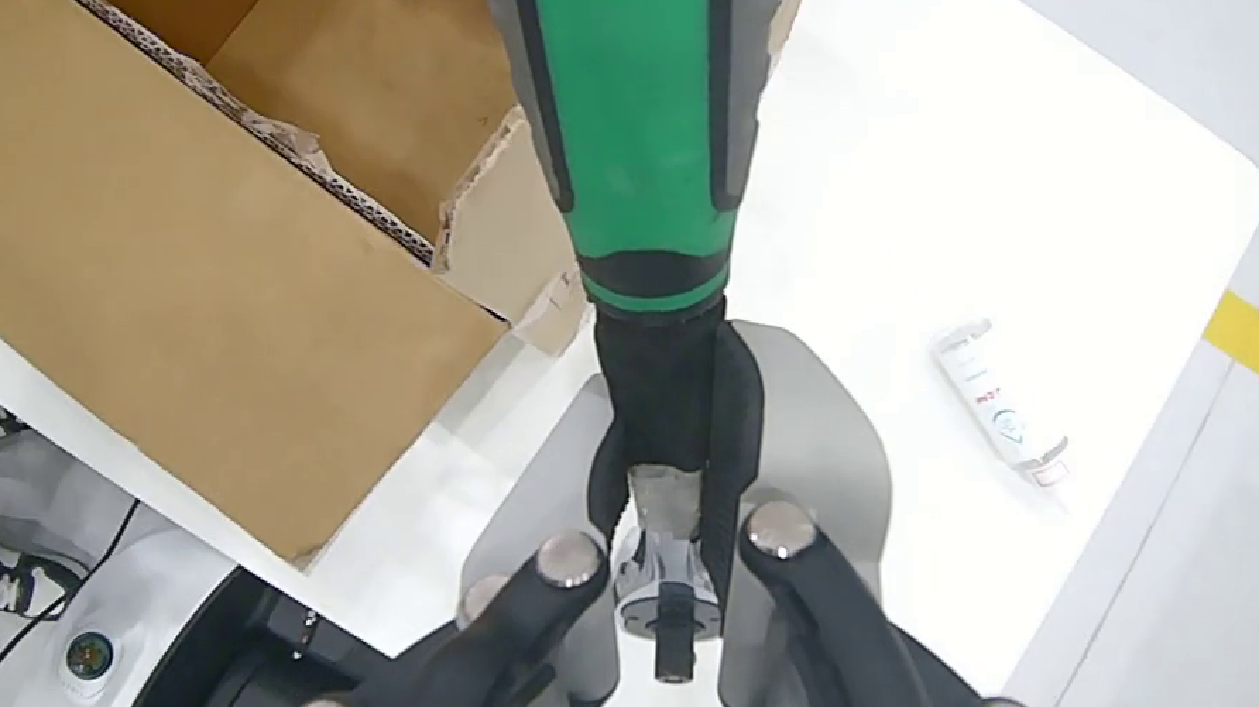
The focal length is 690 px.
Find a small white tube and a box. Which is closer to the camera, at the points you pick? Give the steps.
Small white tube: at (1001, 411), depth ≈ 42.3 cm
Box: at (96, 206), depth ≈ 26.1 cm
Comparison: 26.1 < 42.3
Answer: box
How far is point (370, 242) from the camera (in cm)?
27.7
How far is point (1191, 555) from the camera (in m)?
1.072
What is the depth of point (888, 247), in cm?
45.6
